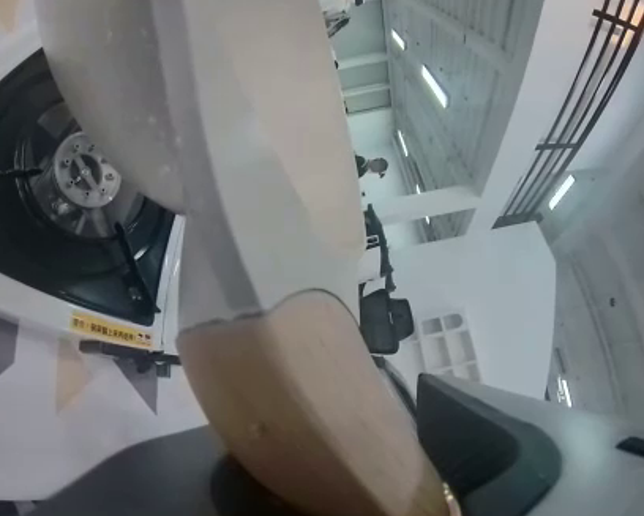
Depth of the spot at pixel 520,201 from the viewer (feet)? Just the number.
Answer: 8.9
From the camera, how far is the spot at pixel 509,174 (feet)? Just the number.
Answer: 6.6
From where this photo was taken, how far away is the spot at pixel 540,239 (feet)? Just the number.
Answer: 9.1
dist the spot at pixel 365,92 to the spot at pixel 539,287 (feet)? Just the number.
Answer: 16.1
